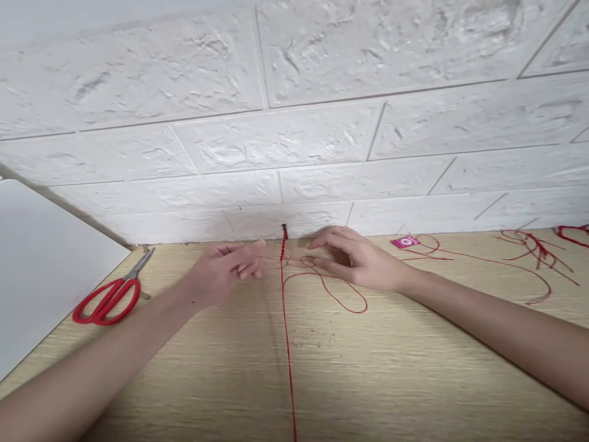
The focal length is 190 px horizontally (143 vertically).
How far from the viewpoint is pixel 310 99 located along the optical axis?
6.76 inches

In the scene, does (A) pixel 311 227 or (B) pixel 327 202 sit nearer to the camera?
(B) pixel 327 202

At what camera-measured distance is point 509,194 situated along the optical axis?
0.309m

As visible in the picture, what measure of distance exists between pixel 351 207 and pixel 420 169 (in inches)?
3.99

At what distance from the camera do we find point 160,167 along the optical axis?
0.216 m

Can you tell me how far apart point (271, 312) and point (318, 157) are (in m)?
0.274

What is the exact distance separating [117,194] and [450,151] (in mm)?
427

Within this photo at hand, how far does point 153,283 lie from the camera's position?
30.5 cm

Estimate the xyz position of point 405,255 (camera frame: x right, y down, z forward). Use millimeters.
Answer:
(177, 75, 337)

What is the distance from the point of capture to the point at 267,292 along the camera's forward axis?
0.954 ft

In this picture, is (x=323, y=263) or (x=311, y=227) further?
(x=311, y=227)

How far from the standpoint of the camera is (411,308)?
0.275 metres

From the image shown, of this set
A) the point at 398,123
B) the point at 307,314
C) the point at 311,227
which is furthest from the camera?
the point at 311,227

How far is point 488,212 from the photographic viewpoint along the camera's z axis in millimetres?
344

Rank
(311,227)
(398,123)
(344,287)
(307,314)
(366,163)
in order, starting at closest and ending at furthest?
(398,123)
(366,163)
(307,314)
(344,287)
(311,227)

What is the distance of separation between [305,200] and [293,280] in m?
0.166

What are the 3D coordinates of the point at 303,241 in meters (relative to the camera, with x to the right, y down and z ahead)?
(0.015, 0.053, 0.373)

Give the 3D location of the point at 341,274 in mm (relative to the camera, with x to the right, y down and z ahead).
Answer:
(62, 96, 271)

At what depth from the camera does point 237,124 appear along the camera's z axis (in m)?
0.183

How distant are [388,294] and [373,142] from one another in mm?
265

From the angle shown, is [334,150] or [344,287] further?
[344,287]

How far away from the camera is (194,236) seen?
0.353 meters

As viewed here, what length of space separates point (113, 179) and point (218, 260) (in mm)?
204
